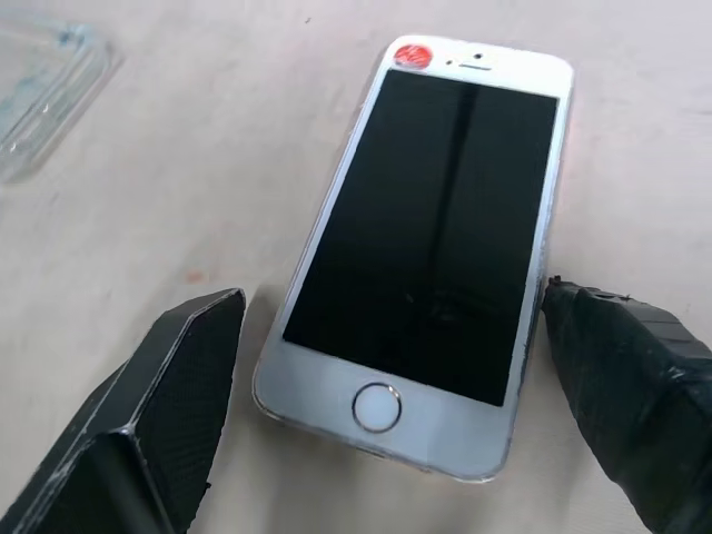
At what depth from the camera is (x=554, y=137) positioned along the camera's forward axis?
116mm

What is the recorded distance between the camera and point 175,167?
12.7 cm

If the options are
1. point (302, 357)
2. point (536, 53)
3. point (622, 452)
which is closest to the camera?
point (622, 452)

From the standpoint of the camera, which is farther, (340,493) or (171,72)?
(171,72)

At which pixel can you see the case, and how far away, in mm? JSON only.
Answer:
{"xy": [46, 95], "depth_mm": 139}

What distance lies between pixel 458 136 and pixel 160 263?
8.6 cm

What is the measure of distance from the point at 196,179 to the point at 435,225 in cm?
6.9

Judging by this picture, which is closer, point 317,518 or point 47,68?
point 317,518

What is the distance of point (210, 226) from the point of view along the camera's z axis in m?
0.118

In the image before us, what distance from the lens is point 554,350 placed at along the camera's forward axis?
90 millimetres

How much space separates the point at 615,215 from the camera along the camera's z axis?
4.47 inches

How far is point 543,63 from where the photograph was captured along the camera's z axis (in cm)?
12.6

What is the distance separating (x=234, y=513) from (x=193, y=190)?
0.270 feet

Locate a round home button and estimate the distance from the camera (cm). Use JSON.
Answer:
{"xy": [378, 405], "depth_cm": 8.9}

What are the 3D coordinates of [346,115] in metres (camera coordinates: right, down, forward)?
(-0.001, -0.045, 0.130)

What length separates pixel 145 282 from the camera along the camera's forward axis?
113mm

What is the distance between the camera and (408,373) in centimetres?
9.2

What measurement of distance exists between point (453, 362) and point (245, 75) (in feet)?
0.358

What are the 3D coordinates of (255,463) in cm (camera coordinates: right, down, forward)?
(-2.0, 4.2, 9.3)
